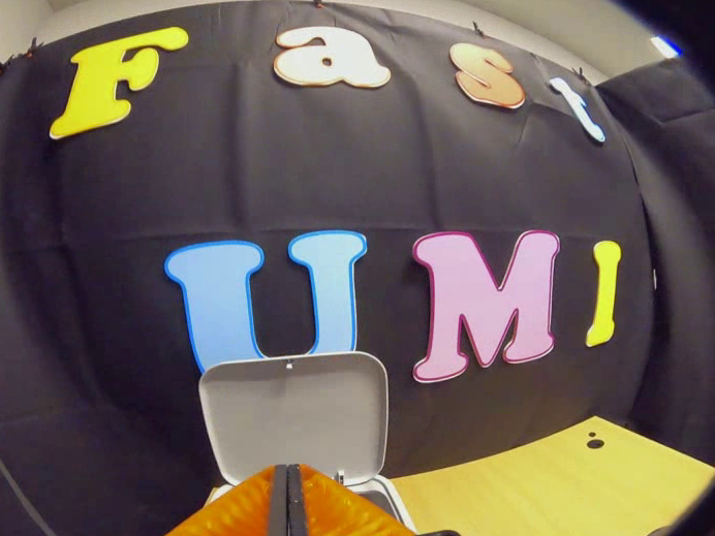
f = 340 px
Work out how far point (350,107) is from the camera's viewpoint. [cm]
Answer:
Depth: 56.1 centimeters.
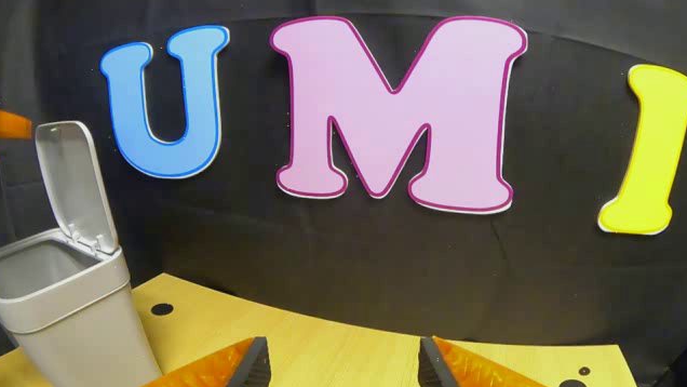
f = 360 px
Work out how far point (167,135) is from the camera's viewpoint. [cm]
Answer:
Depth: 63.3 centimeters.
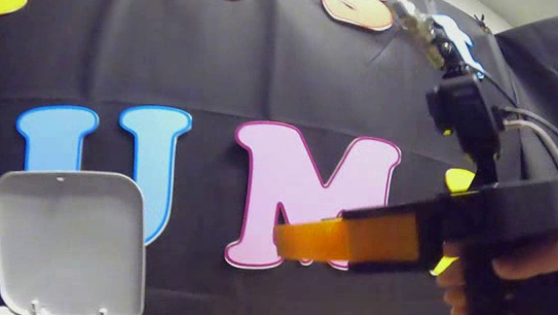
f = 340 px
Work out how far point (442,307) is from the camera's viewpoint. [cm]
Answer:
Depth: 73.1 centimeters.
